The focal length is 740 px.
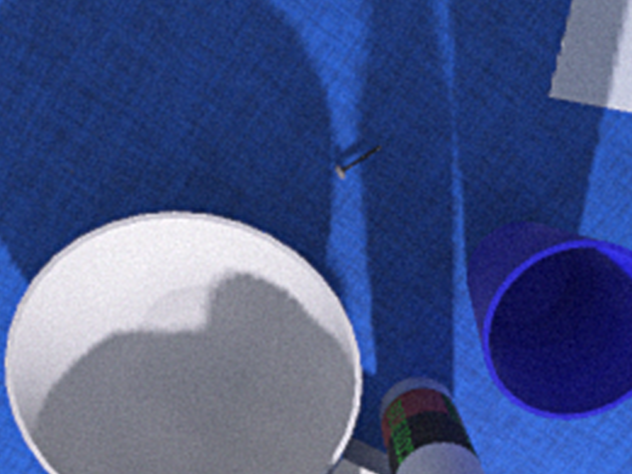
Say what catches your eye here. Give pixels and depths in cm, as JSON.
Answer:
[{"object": "cup", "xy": [567, 319], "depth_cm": 40.5}, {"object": "bowl", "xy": [183, 373], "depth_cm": 42.9}]

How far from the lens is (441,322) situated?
429 millimetres

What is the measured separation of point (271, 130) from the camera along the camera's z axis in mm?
402

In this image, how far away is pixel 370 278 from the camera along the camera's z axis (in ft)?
1.38

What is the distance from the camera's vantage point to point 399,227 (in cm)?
41.5

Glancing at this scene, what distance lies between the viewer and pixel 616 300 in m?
0.37

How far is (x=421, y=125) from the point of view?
40.2cm

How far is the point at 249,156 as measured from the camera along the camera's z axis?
1.328 ft

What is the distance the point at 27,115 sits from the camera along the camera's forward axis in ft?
1.31
